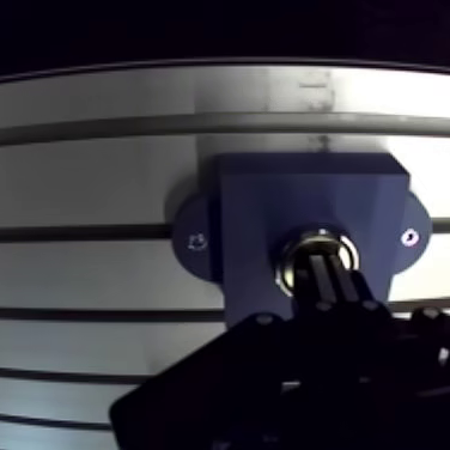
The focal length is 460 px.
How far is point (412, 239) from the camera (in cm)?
20.3
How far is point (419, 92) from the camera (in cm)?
18.0
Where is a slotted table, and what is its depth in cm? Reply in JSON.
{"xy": [38, 180], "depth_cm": 19.3}
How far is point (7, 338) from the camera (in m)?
0.239
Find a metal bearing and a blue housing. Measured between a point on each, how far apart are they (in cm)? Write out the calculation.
Metal bearing: pixel (317, 237), depth ≈ 17.6 cm
Blue housing: pixel (304, 192), depth ≈ 17.4 cm
Difference across the image ≈ 1.8 cm
Depth difference = 17.6 − 17.4 = 0.2 cm
Straight-line distance = √(difference across the image² + depth difference²) = √(1.8² + 0.2²) = 1.8 cm
